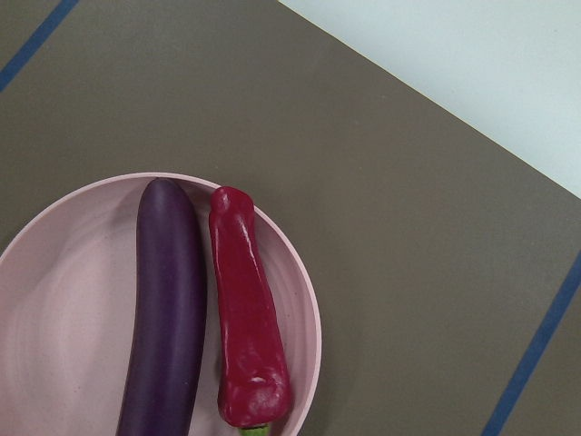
**Question:** Given the spot at pixel (499, 100) and the spot at pixel (536, 261), return the one closer to the camera.
**Answer:** The spot at pixel (536, 261), I think.

**Question:** At what distance from the camera does the spot at pixel (57, 311) appear? In centimeters, please.
**Answer:** It's 26.5 cm away.

**Question:** How much distance separates the camera from the spot at pixel (254, 175)? In centimeters, please.
**Answer:** Looks like 28.9 cm.

**Question:** How far back from the lens is the spot at pixel (75, 181)? In centimeters, please.
**Answer:** 28.3 cm, roughly.

**Question:** Find the distance between the spot at pixel (89, 322) and the camera. In centimeters, please.
**Answer:** Somewhere near 26.7 cm.

**Question:** What's the straight distance from the spot at pixel (57, 311) over to the spot at pixel (499, 100)? In centimeters, please.
**Answer:** I get 35.4 cm.

**Question:** Tell me the distance between the spot at pixel (536, 261) and the spot at pixel (89, 322). In centimeters, please.
**Answer:** That's roughly 29.9 cm.

